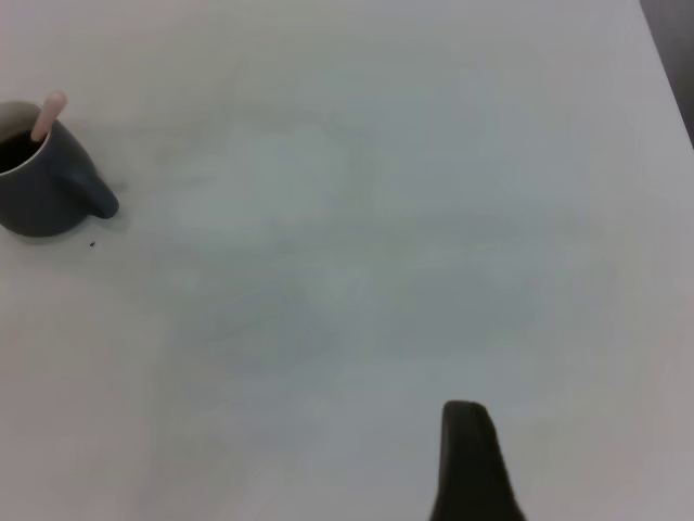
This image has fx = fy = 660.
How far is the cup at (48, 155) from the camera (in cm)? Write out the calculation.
Actual span ≈ 10.7 cm
Edge pixels: (40, 109), (63, 231)
Span in the image = sqrt((63 - 40)^2 + (231 - 109)^2) = 124 px
Depth = focal length * actual span / span in the image = 660 * 10.7 / 124 = 57.0 cm
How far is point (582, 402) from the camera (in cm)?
47.4
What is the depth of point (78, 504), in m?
0.46
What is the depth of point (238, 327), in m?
0.52
